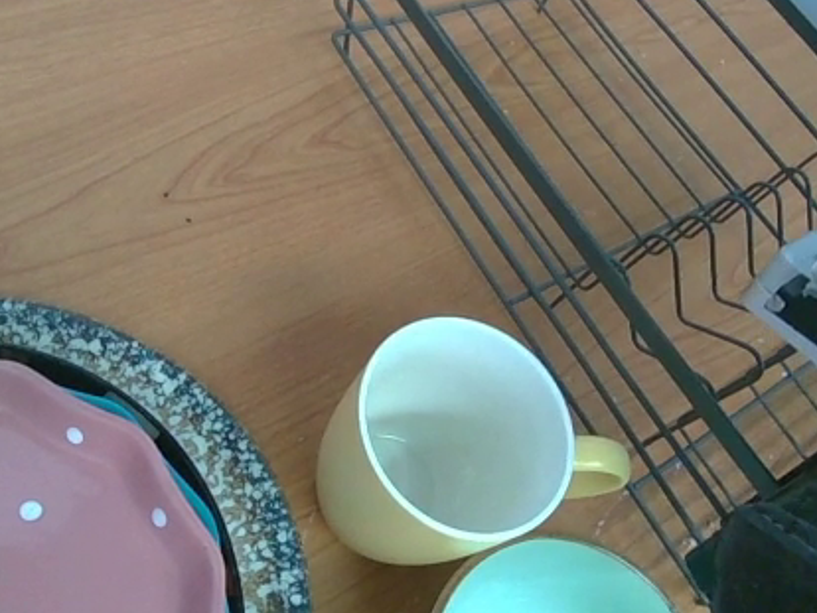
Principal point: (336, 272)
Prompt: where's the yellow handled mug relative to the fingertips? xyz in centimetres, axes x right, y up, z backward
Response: [4.9, -4.5, -24.8]

